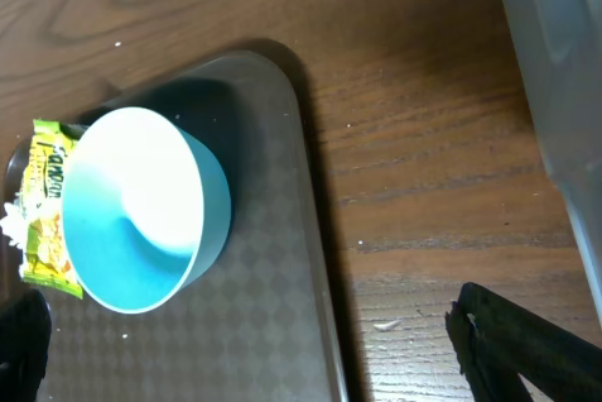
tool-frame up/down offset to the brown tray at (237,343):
12.6 centimetres down
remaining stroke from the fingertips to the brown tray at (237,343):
11.1 centimetres
